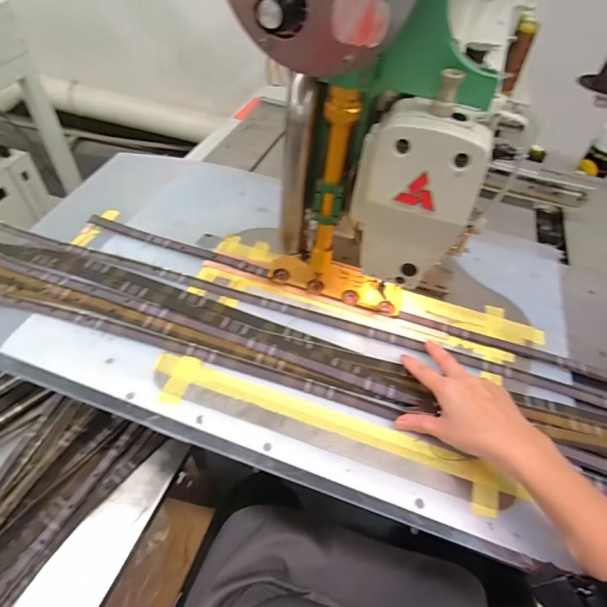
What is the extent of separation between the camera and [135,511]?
590 mm

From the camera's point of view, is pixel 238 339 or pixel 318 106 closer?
pixel 318 106

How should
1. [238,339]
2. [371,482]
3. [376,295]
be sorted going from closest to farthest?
[371,482] → [238,339] → [376,295]

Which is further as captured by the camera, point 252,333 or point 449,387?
point 252,333

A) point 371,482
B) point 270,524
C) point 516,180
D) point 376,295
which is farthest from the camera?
point 516,180

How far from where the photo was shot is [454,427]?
1.236 feet

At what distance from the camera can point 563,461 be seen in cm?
32.9

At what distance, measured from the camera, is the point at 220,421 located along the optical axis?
418 mm

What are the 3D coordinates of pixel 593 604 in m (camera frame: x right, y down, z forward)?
(0.223, 0.232, 0.296)

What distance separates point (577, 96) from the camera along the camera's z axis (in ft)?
2.901

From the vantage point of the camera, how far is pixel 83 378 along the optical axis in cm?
44.0

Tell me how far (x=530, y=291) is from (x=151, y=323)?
54.7 cm

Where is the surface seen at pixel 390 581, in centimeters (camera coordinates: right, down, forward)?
(12.8, 40.6, 56.7)

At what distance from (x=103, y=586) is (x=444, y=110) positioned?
0.694 meters

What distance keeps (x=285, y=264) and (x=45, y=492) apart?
19.16 inches

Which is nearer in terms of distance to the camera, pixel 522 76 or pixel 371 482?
pixel 371 482

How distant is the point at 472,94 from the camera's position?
13.63 inches

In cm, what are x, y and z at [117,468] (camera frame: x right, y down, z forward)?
(-29.3, 26.0, 62.1)

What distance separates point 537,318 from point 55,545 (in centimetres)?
75.6

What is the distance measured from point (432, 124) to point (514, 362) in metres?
0.320

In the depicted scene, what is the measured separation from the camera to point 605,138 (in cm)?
84.1

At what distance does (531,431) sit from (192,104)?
2251mm

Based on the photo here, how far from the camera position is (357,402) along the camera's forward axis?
1.443ft
